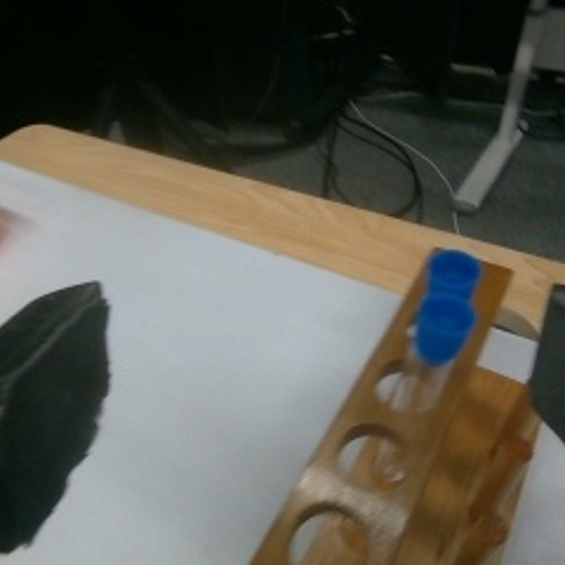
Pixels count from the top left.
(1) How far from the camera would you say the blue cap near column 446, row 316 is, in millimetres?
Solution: 153
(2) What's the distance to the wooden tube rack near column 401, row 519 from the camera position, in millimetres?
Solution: 148
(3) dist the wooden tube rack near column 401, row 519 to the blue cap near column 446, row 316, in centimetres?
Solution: 6
